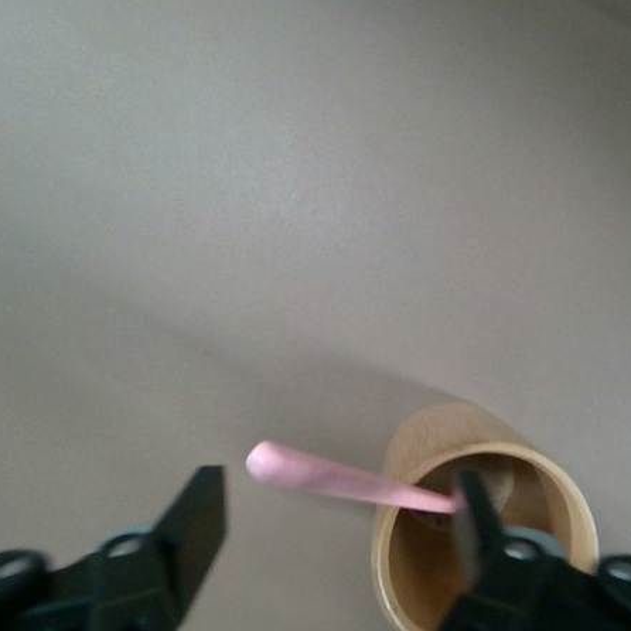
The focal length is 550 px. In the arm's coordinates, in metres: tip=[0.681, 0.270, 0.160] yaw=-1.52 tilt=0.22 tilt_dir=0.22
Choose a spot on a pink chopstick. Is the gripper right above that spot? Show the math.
Pink chopstick: at (350, 480)
Where the gripper would land: (369, 422)
Offset right in the picture: about 0.003 m
Offset up in the picture: about 0.006 m (as if seen from straight overhead; perspective puts the point's pixel below the landing spot)
Picture right, in the arm's axes = (cos(yaw), sin(yaw)) = (cos(-1.52), sin(-1.52)) = (0.051, -0.999)
Picture up, in the arm's axes = (-sin(yaw), cos(yaw)) = (0.999, 0.051)
Move = offset right * picture right + offset up * picture up = 0.003 * (0.051, -0.999) + 0.006 * (0.999, 0.051) = (0.006, -0.003) m
Goal = tip + move = (0.681, 0.270) + (0.006, -0.003) = (0.687, 0.267) m
Length of the move = sqrt(0.006^2 + (-0.003)^2) = 0.007 m
Lined up (within 0.02 m)? 0.007 < 0.02, so yes
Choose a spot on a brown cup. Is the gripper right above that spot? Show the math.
Brown cup: at (420, 572)
Where the gripper would land: (369, 422)
Offset right in the picture: about 0.026 m
Offset up in the picture: about -0.055 m
Picture right, in the arm's axes = (cos(yaw), sin(yaw)) = (cos(-1.52), sin(-1.52)) = (0.051, -0.999)
Picture up, in the arm's axes = (-sin(yaw), cos(yaw)) = (0.999, 0.051)
Move = offset right * picture right + offset up * picture up = 0.026 * (0.051, -0.999) + (-0.055) * (0.999, 0.051) = (-0.054, -0.029) m
Goal = tip + move = (0.681, 0.270) + (-0.054, -0.029) = (0.627, 0.241) m
Length of the move = sqrt((-0.054)^2 + (-0.029)^2) = 0.061 m
Lined up (within 0.02 m)? 0.061 >= 0.02, so no
